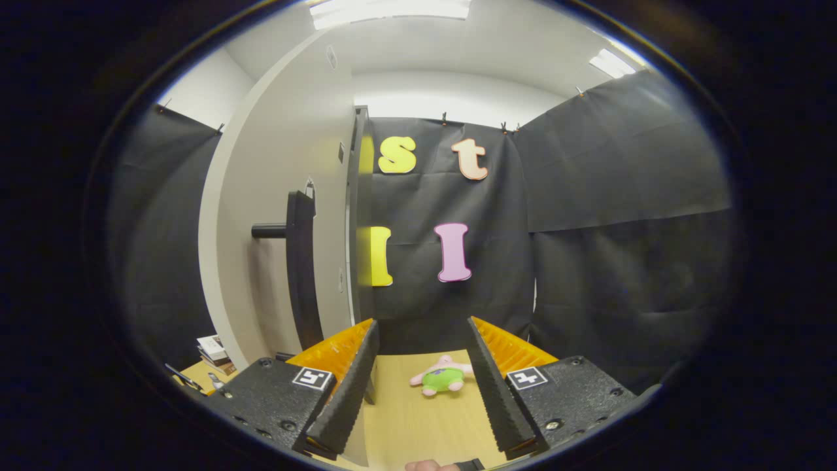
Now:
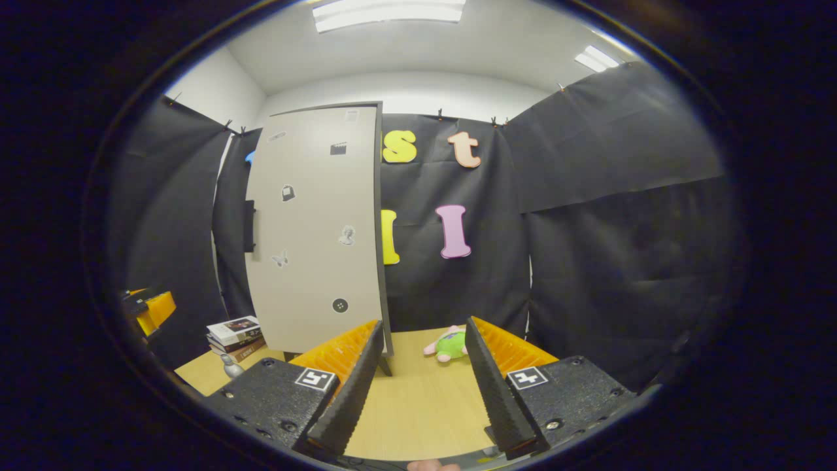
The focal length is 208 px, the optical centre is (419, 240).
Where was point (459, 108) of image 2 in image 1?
[466, 112]
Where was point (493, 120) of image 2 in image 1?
[503, 126]
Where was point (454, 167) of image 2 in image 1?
[457, 179]
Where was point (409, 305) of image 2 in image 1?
[400, 330]
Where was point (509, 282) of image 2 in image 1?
[510, 307]
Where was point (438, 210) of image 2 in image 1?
[437, 229]
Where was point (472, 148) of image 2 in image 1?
[478, 157]
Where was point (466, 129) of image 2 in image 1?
[473, 135]
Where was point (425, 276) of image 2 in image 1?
[419, 300]
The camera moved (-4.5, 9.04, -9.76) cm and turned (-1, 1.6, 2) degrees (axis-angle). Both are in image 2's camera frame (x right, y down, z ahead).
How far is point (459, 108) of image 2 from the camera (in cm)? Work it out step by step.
Match in image 1: (466, 112)
Lens distortion: too large to triangulate
Depth ≈ 111.0 cm
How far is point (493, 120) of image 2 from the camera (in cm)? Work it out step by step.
Match in image 1: (503, 126)
Lens distortion: too large to triangulate
Depth ≈ 110.6 cm
